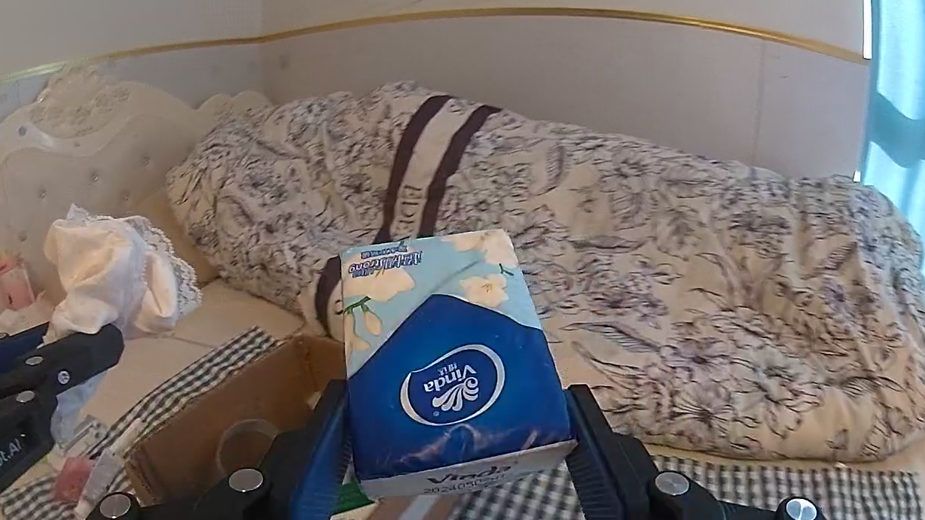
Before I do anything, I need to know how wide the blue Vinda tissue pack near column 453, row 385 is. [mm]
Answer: 49 millimetres
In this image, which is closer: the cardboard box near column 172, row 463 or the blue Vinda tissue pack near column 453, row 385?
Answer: the blue Vinda tissue pack
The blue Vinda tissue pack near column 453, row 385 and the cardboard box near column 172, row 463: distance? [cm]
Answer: 40.3 centimetres
